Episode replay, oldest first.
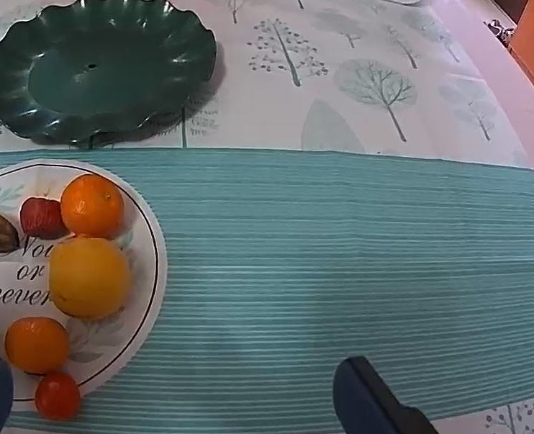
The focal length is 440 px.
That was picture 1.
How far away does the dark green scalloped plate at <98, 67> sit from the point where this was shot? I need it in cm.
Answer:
40.0 centimeters
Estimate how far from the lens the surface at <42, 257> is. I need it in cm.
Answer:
28.4 centimeters
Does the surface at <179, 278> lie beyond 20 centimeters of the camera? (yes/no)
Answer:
yes
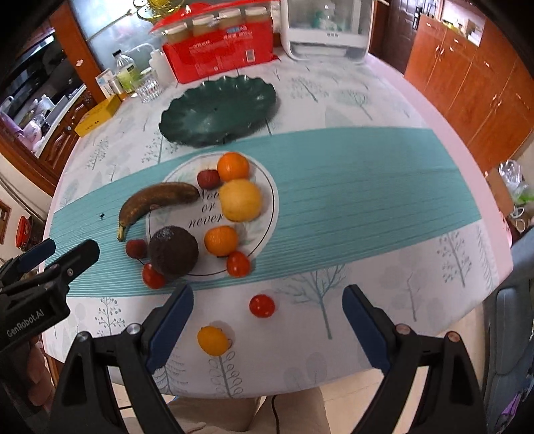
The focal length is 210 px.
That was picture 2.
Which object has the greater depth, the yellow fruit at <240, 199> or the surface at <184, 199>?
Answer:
the surface at <184, 199>
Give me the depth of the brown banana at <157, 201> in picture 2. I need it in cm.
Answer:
26.2 centimeters
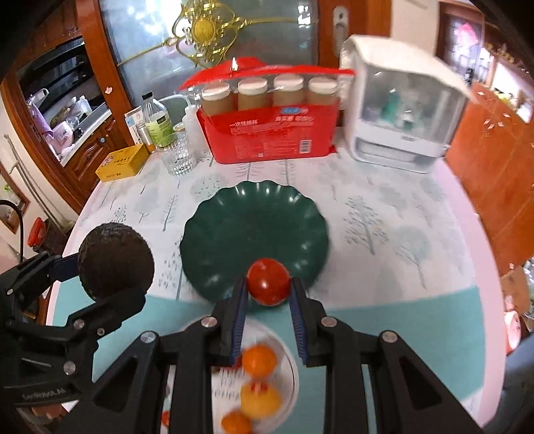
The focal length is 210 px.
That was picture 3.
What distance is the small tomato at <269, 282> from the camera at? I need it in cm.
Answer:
11.1 centimeters
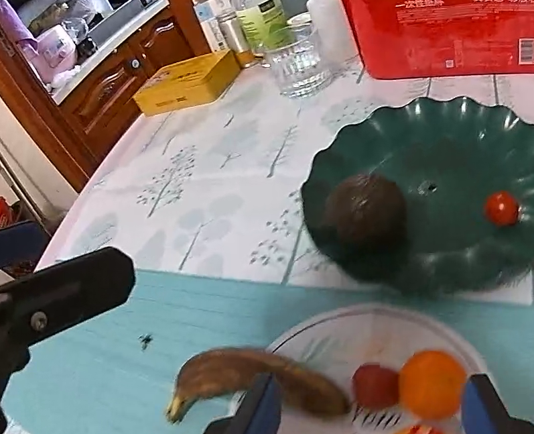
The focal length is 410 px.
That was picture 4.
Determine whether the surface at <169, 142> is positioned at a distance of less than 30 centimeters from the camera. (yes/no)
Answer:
no
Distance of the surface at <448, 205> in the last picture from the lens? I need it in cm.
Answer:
33.1 centimeters
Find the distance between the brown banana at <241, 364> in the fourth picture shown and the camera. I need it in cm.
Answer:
28.1 centimeters
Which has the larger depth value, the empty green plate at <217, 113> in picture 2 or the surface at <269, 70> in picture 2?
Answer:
the surface at <269, 70> in picture 2
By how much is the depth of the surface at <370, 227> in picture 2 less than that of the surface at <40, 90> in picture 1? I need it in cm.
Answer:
12.6 centimeters
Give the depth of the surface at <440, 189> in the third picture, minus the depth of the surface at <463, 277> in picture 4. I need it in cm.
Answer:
10.7 centimeters
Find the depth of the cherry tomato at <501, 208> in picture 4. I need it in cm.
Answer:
28.5 centimeters
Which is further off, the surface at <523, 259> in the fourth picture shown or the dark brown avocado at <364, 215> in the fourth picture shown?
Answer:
the dark brown avocado at <364, 215> in the fourth picture shown
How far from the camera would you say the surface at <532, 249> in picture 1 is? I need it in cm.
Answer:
36.6 centimeters
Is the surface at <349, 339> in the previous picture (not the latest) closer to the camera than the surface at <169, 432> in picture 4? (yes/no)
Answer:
yes
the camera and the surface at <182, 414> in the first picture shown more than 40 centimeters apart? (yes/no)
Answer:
no
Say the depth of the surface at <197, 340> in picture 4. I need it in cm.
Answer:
35.7 centimeters
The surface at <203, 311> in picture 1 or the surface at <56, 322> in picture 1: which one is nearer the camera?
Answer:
the surface at <56, 322> in picture 1
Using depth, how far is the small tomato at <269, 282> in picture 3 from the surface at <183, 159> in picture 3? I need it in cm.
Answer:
43.3 centimeters
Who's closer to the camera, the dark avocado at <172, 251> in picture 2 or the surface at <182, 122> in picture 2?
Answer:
the dark avocado at <172, 251> in picture 2
